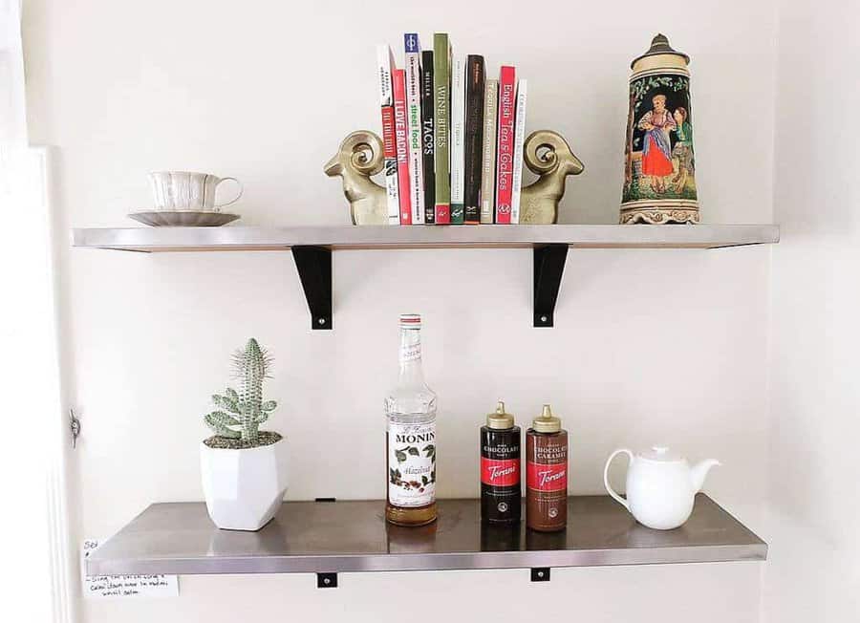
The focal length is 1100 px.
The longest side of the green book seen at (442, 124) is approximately 0.8 ft.
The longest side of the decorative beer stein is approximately 0.9 ft.
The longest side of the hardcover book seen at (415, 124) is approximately 0.8 ft.
